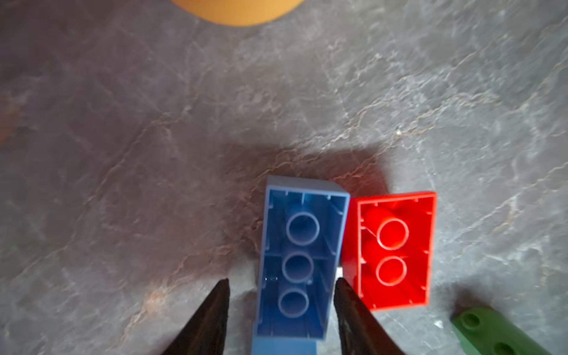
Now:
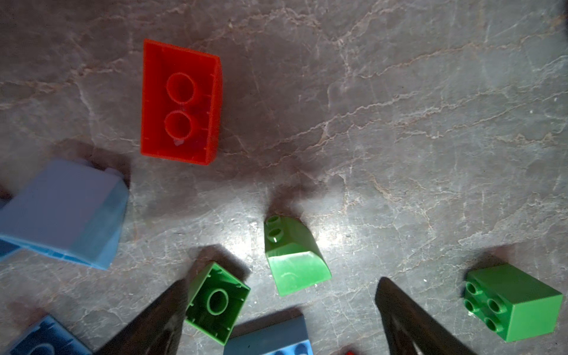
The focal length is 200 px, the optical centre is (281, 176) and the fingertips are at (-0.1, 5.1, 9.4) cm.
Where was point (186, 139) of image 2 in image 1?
[398, 280]
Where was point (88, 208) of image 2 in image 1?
out of view
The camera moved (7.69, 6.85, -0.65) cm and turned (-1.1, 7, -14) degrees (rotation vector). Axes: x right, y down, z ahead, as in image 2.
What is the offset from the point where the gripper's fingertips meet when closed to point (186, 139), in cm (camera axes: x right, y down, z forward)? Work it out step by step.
In image 1: (398, 280)
Lens distortion: small
Without the rotation = (398, 280) rotated by (1.1, -7, 14) degrees = (341, 291)
Parallax in x = 341 - 186 = 155 px
Pixels from centre = 341 - 281 = 60 px
Depth = (focal length * move right - pixels from centre * move ahead) / parallax = (200 * 7.69 - 60 * (-0.65)) / 155 = (1538 - (-39)) / 155 = 1577 / 155 = 10.2 cm
Right of the camera = (x - centre x) * depth / focal length = (186 - 281) * 10.2 / 200 = -4.8 cm
Down from the camera = (y - centre y) * depth / focal length = (139 - 176) * 10.2 / 200 = -1.9 cm
Offset = (right, down, depth) - fingertips = (-4.8, -1.9, 10.2) - (-0.1, 5.1, 9.4) = (-4.7, -7.0, 0.8) cm
Between the fingers? no
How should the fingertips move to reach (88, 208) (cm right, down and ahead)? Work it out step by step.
In image 1: out of view, so can't triangulate
Depth by eye ~ 9.8 cm
Right of the camera = (x - centre x) * depth / focal length = (88 - 281) * 9.8 / 200 = -9.5 cm
Down from the camera = (y - centre y) * depth / focal length = (208 - 176) * 9.8 / 200 = 1.6 cm
Offset = (right, down, depth) - fingertips = (-9.5, 1.6, 9.8) - (-0.1, 5.1, 9.4) = (-9.4, -3.5, 0.4) cm
Between the fingers? no
